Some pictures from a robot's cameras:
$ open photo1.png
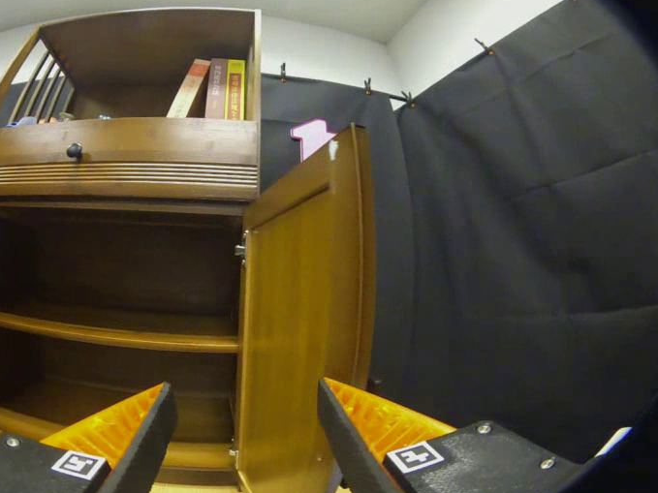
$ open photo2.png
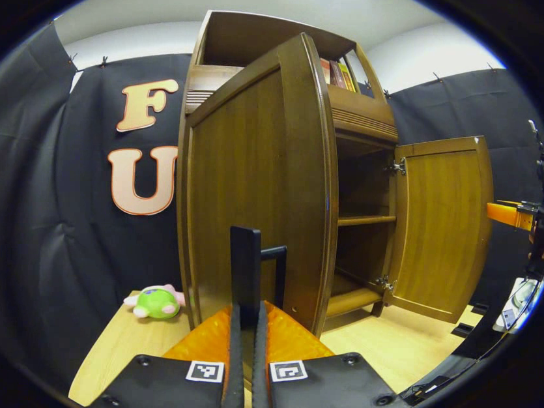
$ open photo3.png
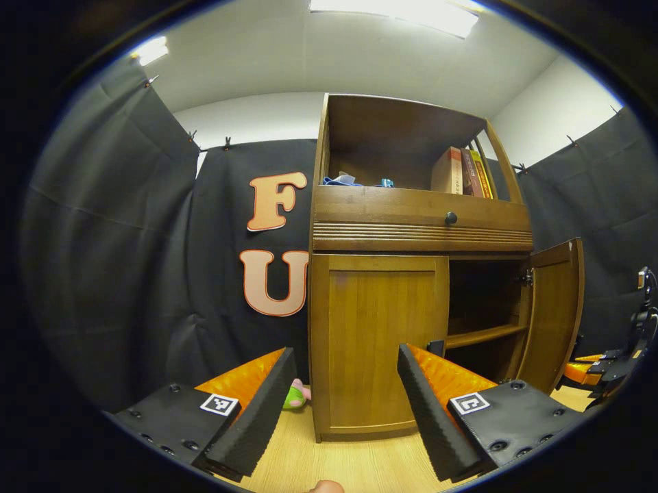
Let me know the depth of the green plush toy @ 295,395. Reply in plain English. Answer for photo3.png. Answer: Approximately 21.8 inches.
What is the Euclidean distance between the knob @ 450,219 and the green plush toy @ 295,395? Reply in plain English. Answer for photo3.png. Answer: 28.8 inches or so.
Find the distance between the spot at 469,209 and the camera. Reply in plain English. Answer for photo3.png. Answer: Roughly 16.5 inches.
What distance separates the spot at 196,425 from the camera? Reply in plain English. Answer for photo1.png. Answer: About 19.9 inches.
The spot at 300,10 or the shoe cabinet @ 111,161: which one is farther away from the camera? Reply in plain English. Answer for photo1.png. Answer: The spot at 300,10 is further.
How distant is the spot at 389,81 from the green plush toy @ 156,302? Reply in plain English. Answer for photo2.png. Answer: The distance is about 102.6 inches.
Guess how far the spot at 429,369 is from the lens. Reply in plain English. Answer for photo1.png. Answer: The camera is 32.7 inches from the spot at 429,369.
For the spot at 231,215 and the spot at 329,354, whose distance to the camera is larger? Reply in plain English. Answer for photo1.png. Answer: My answer is the spot at 231,215.
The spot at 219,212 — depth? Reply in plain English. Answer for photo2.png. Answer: It's roughly 9.9 inches from the lens.
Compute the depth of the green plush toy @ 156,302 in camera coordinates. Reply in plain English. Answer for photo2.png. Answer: About 18.7 inches.
